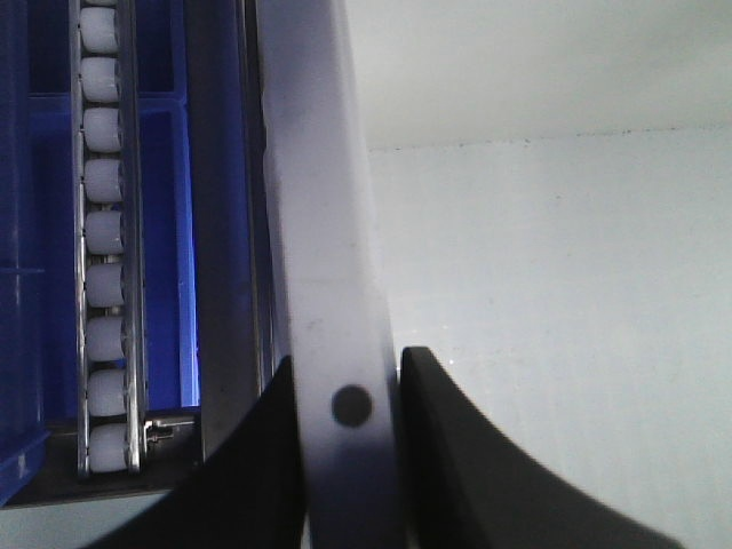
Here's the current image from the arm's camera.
[request] is the spot at pixel (309, 44) more distant from the lens than the roller track seen at (106, 241)
Yes or no?
[reply] no
[request] How far is the spot at pixel (37, 472) from where the picture was taken? Roughly is fine.
[reply] It's 33 centimetres away.
[request] So which is further, the spot at pixel (239, 494) or the spot at pixel (285, 297)?
[reply] Farther: the spot at pixel (285, 297)
